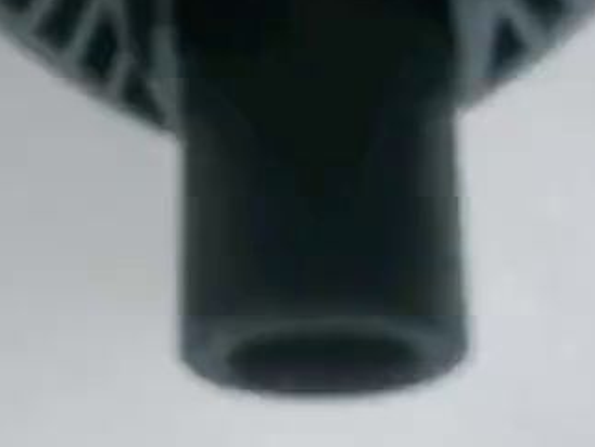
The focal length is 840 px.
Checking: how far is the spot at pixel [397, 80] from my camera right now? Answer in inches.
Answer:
Approx. 3.3 inches
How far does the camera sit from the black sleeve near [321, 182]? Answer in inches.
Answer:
Approx. 3.1 inches
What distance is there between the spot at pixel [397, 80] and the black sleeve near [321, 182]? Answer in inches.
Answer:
Approx. 0.5 inches
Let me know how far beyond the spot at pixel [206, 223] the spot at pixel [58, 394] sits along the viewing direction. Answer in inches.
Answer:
Approx. 3.3 inches
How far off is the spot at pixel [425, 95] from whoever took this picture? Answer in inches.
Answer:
Approx. 3.3 inches
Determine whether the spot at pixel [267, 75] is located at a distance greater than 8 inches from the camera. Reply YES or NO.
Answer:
NO
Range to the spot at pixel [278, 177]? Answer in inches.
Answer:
Approx. 3.1 inches
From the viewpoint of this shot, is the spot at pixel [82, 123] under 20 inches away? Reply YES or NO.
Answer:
YES
